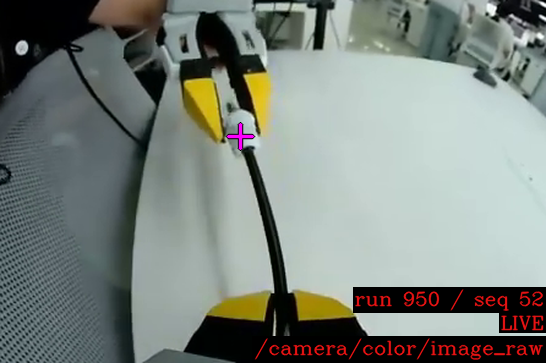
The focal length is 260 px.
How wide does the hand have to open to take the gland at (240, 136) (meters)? Roughly 0.020 meters.
